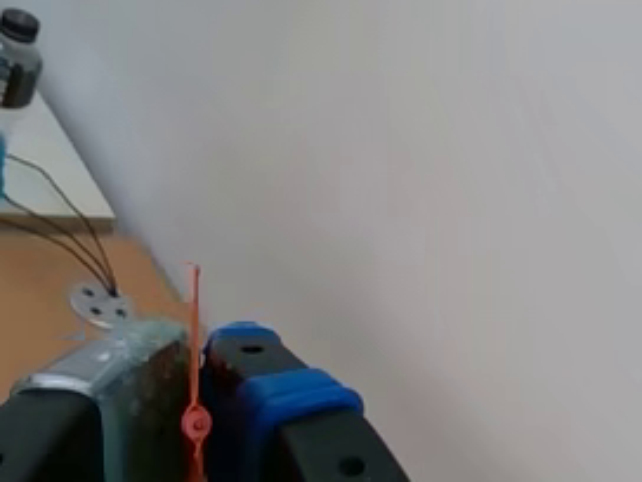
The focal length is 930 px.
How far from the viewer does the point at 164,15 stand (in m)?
1.063

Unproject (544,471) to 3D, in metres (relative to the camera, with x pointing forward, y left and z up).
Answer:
(0.705, -0.172, -0.178)

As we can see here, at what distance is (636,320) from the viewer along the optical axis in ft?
2.133

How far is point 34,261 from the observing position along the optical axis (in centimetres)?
99.7

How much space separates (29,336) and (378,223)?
1.197 feet

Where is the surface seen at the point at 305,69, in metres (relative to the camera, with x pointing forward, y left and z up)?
(0.893, 0.015, 0.159)

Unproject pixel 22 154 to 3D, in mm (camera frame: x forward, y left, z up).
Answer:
(1123, 362, 103)

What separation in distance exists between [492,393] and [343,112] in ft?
0.950

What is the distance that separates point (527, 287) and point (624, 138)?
0.434 ft

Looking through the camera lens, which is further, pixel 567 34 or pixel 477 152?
pixel 477 152

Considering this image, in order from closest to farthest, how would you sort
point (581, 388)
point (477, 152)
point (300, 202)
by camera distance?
point (581, 388), point (477, 152), point (300, 202)

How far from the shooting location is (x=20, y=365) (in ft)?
2.852

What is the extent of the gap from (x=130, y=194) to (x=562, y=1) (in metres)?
0.605

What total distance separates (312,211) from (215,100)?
191mm

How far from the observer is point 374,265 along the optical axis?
2.732 feet

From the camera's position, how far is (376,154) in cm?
82.7

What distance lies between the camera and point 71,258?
103.1 cm

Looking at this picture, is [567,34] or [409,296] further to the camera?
[409,296]

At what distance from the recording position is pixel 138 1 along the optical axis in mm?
1099

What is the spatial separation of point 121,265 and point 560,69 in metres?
0.566

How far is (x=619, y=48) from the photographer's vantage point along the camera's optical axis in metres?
0.658

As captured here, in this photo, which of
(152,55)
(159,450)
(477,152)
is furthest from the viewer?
(152,55)

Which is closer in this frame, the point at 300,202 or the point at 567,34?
the point at 567,34
